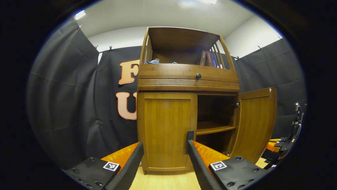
Input: Next, the distance between pixel (165,162) and the shoe cabinet at (187,78). Give it in inches. Round it. Answer in JSON.
Output: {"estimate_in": 20}
Input: Along the viewing direction, how far away is pixel (90,112)? Give it in inches. Round it. Answer in JSON.
Output: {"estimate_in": 27}
Input: Depth to the shoe cabinet at (187,78), please. Give it in inches. Round it. Answer in JSON.
Output: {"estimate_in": 17}
Input: Is pixel (165,162) at less than 9.2 inches from the camera? Answer in JSON.
Output: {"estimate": false}
Input: Compute the depth of pixel (147,148) in camera coordinates. Give it in inches. Round it. Answer in JSON.
Output: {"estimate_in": 15}
Input: Guess how far pixel (121,107) is from the lens. Give it in inches. Round it. Answer in JSON.
Output: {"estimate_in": 34}
